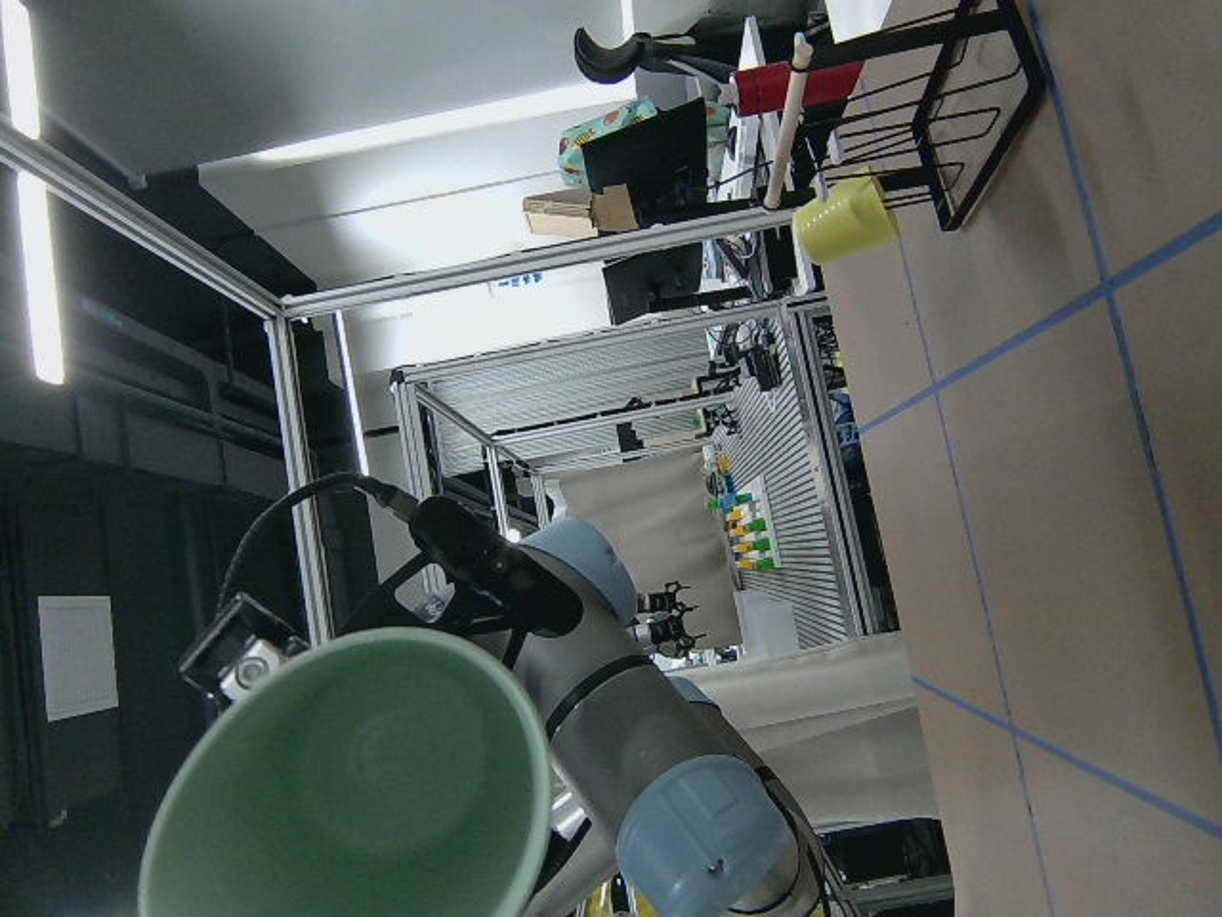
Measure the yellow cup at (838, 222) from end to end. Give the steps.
True size ~ 8.0 cm
Edges: (801, 239), (883, 202)
Apparent size = sqrt((883 - 801)**2 + (239 - 202)**2) = 90 px
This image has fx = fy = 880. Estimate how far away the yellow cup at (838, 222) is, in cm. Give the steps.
Depth = focal length * true size / apparent size = 880 * 8.0 / 90 = 78.2 cm
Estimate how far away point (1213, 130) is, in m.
0.505
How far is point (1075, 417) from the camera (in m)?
0.730
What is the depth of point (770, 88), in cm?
127.2
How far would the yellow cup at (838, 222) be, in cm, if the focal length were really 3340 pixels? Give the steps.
Depth = focal length * true size / apparent size = 3340 * 8.0 / 90 = 296.9 cm
